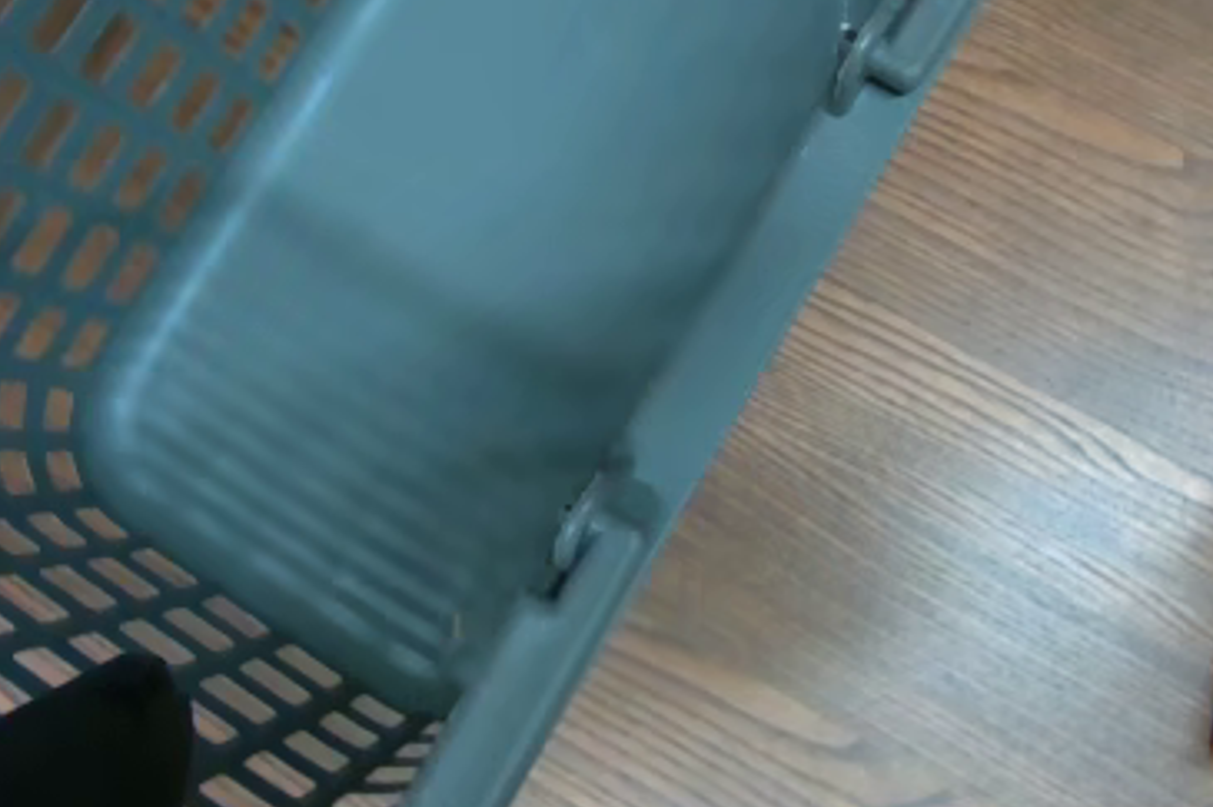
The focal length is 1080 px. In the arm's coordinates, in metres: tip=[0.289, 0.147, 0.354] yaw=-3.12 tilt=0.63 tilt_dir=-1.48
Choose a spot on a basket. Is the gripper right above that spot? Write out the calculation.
Basket: pixel (310, 84)
Where the gripper would land: (802, 565)
Offset right in the picture ≈ -0.215 m
Offset up in the picture ≈ 0.203 m
Picture right, in the arm's axes = (cos(yaw), sin(yaw)) = (cos(-3.12), sin(-3.12)) = (-1.000, -0.022)
Picture up, in the arm's axes = (-sin(yaw), cos(yaw)) = (0.022, -1.000)
Move = offset right · picture right + offset up · picture up = -0.215 · (-1.000, -0.022) + 0.203 · (0.022, -1.000) = (0.219, -0.198) m
New position = tip + move = (0.289, 0.147) + (0.219, -0.198) = (0.508, -0.051) m
Length of the move = √(0.219² + (-0.198)²) = 0.295 m
Lined up (within 0.02 m)? 0.295 ≥ 0.02, so no
